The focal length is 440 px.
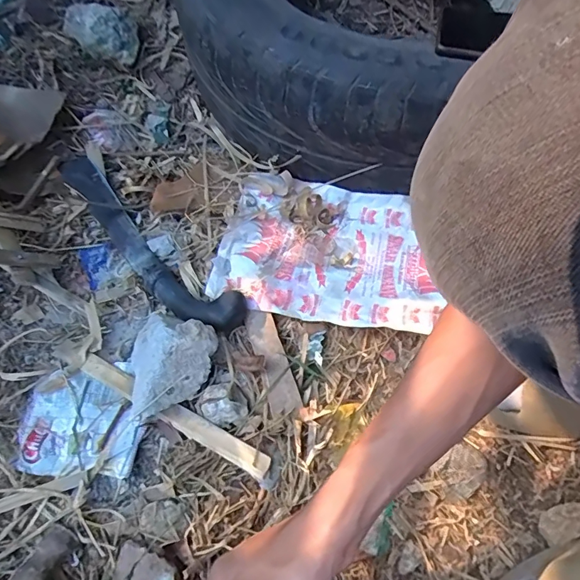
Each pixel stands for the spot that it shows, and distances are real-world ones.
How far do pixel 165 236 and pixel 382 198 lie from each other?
0.947 ft

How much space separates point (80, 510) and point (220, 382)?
17.6cm

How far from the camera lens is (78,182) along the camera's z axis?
620mm

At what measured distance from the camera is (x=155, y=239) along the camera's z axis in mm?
560

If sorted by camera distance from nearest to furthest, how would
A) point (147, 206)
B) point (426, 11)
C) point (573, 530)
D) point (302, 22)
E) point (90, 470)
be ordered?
point (573, 530) → point (90, 470) → point (302, 22) → point (147, 206) → point (426, 11)

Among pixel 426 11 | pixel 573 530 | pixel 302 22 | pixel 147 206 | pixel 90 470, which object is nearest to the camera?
pixel 573 530

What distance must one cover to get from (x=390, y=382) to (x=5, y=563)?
0.411 meters

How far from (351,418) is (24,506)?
328mm

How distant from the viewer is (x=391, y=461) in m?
0.299

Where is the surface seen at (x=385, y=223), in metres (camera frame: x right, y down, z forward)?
(0.125, -0.088, 0.581)

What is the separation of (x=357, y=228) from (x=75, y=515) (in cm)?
44.4

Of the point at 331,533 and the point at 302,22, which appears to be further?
the point at 302,22

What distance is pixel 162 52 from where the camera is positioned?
72.3 centimetres

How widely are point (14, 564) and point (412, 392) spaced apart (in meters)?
0.393

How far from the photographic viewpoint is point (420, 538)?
41.7 cm

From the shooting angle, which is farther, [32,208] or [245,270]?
[32,208]

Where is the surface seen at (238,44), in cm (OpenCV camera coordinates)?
(-5.6, -26.7, 48.0)

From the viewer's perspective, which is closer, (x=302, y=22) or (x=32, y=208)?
(x=302, y=22)

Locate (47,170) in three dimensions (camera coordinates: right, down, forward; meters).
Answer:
(-0.346, -0.170, 0.629)

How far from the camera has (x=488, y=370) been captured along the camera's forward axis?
0.305m

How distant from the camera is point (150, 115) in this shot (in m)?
0.704

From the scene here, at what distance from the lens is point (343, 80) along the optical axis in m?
0.456

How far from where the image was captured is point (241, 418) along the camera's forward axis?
0.462 m
